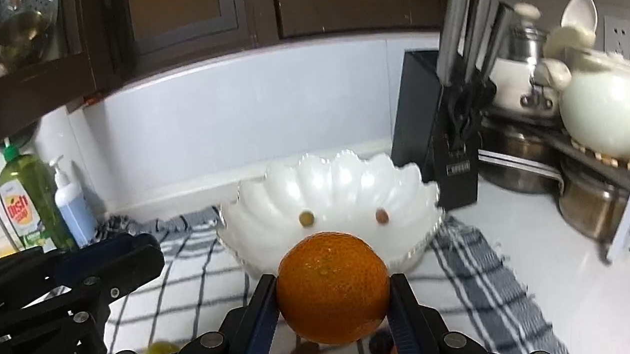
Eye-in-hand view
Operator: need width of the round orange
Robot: roughly 4.2 centimeters
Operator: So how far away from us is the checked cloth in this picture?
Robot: roughly 32.6 centimeters
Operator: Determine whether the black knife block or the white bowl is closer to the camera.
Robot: the black knife block
